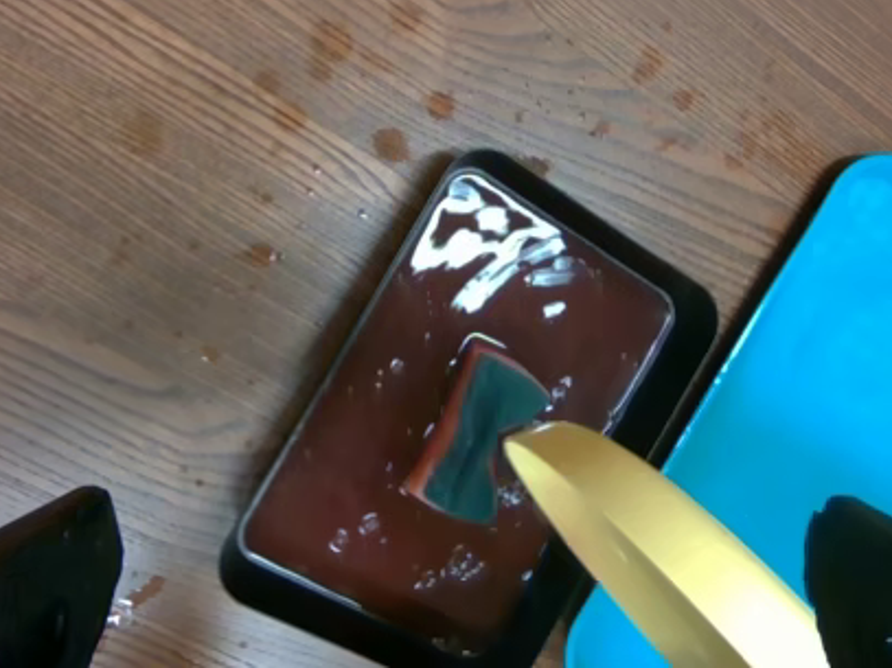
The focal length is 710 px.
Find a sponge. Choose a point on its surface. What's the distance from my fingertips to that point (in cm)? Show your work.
Where the fingertips would meet: at (458, 527), depth ≈ 9.5 cm
Sponge: at (474, 436), depth ≈ 40.6 cm
Forward = object depth - fingertip depth = 40.6 - 9.5 = 31.1 cm
Right of the fingertips ≈ 0.6 cm
Down from the fingertips ≈ 5.8 cm
Distance = √(forward² + right² + down²) = √(31.1² + 0.6² + 5.8²) = 31.6 cm
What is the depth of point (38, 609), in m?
0.078
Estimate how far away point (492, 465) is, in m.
0.412
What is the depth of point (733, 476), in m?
0.471
